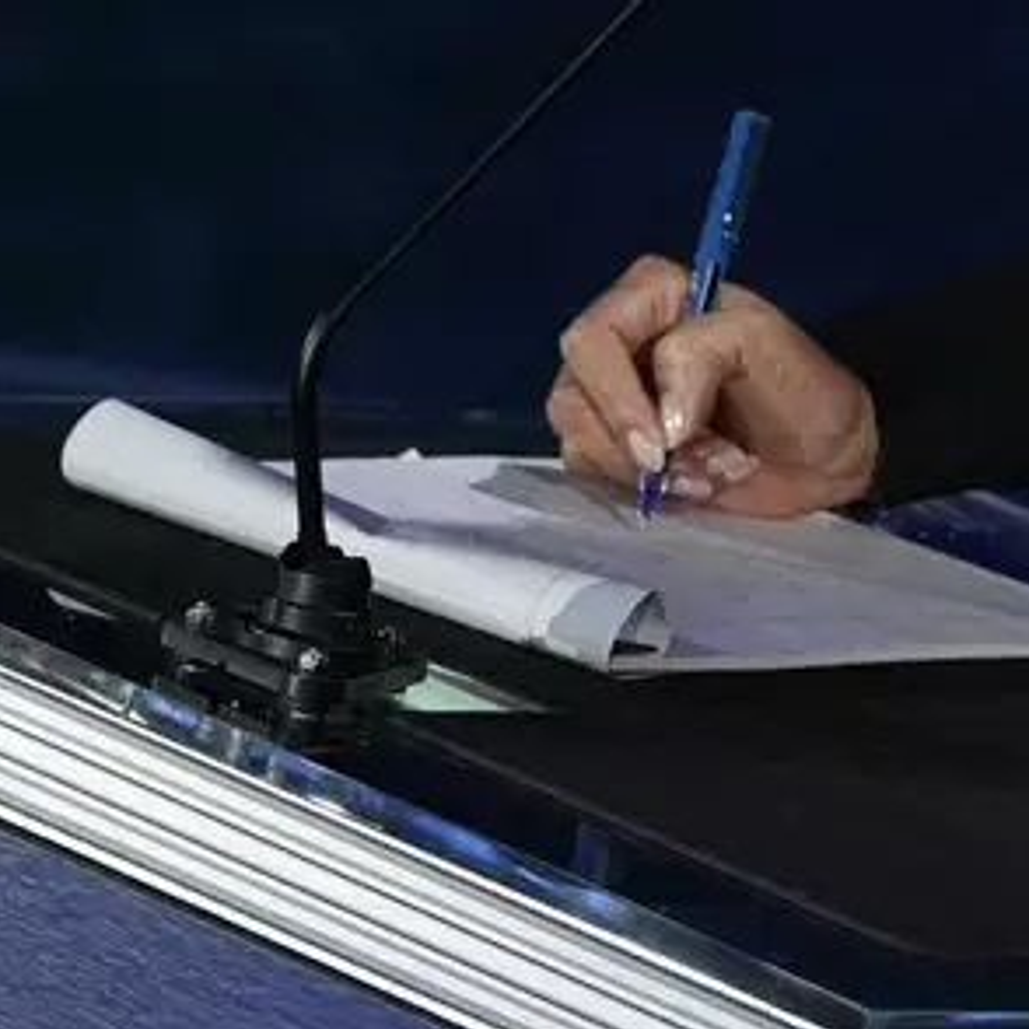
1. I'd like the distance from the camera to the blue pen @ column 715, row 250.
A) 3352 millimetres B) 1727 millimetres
B) 1727 millimetres
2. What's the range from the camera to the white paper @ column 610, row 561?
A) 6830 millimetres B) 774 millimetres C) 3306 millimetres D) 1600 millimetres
D) 1600 millimetres
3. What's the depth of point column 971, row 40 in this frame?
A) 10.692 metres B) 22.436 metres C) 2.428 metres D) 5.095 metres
C) 2.428 metres
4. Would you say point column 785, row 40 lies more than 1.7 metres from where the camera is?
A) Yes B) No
A) Yes
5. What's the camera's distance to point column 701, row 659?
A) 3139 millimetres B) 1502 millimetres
B) 1502 millimetres
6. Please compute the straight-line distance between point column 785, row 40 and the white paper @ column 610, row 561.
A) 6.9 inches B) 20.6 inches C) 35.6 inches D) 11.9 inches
C) 35.6 inches
